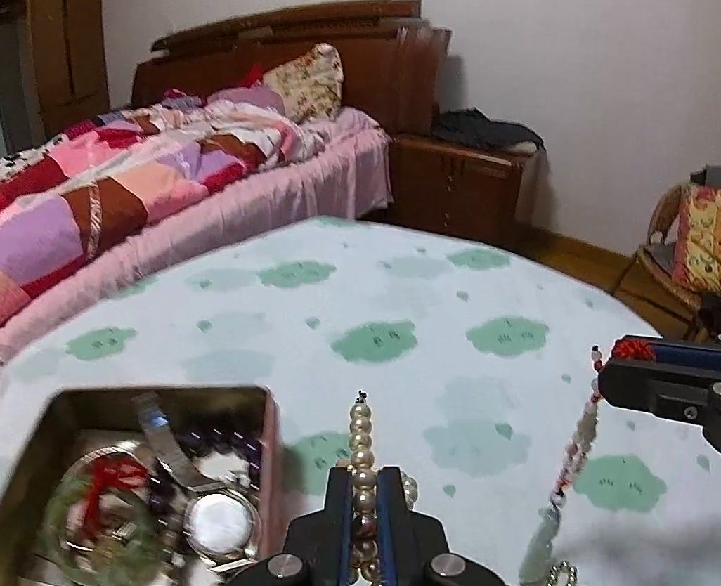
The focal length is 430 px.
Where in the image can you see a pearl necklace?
(362, 440)

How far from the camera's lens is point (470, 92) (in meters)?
1.713

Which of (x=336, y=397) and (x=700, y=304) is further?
(x=700, y=304)

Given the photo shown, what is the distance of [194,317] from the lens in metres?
0.349

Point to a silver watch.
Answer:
(219, 521)

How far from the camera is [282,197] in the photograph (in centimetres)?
118.5

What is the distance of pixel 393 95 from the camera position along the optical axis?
1638mm

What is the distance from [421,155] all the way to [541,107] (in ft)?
1.930

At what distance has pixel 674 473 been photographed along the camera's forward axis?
206 millimetres

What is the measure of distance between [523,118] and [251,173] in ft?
3.799

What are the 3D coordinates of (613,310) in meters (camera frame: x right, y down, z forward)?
(0.236, 0.007, 0.356)

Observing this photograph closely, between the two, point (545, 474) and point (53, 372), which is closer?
point (545, 474)

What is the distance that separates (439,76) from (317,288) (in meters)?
1.535

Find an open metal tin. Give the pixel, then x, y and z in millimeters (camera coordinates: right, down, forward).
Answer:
(269, 447), at (-42, 71, 187)

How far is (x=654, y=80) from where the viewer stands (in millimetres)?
1278

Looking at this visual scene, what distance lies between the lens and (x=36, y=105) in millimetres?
2188

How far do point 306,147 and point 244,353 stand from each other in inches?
45.71

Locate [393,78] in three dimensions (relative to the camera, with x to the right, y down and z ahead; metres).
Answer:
(0.132, -0.883, 1.608)

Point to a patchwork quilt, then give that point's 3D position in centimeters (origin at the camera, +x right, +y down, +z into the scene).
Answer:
(58, 220), at (-62.3, -18.1, 73.8)

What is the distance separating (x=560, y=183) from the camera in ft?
5.562
